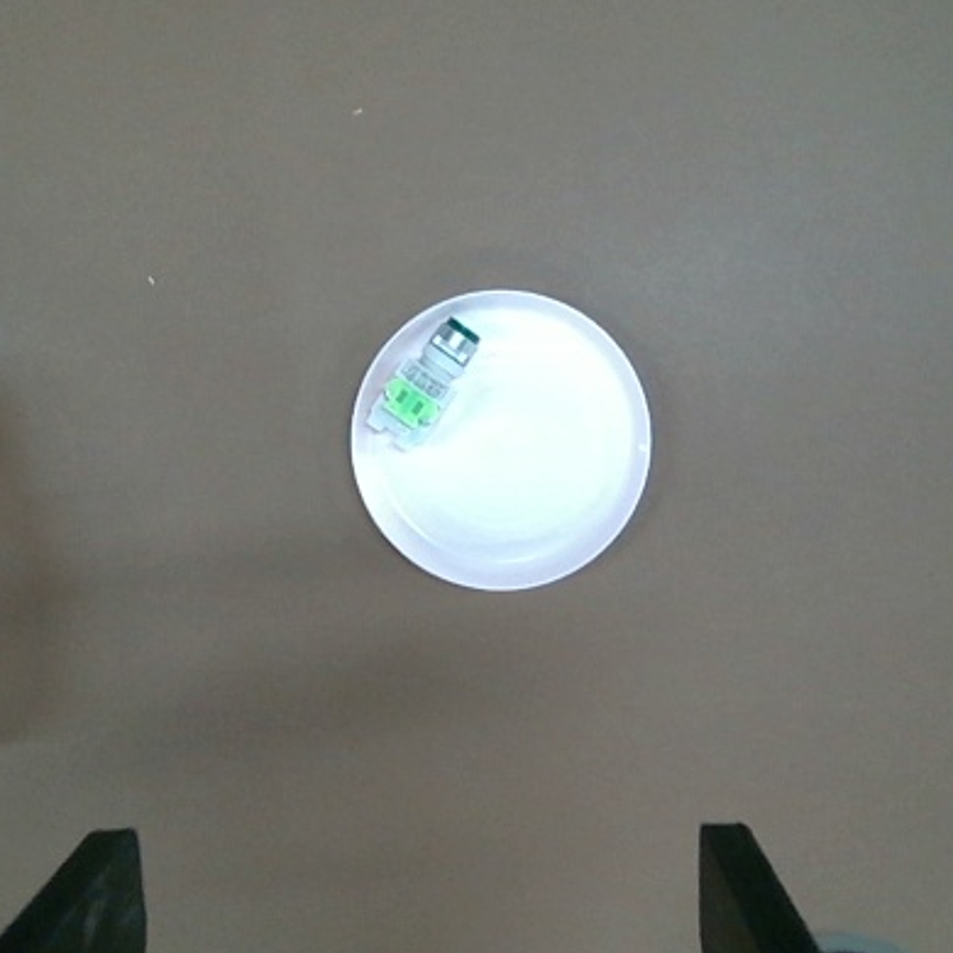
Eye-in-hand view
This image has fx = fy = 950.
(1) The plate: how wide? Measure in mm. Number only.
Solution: 184
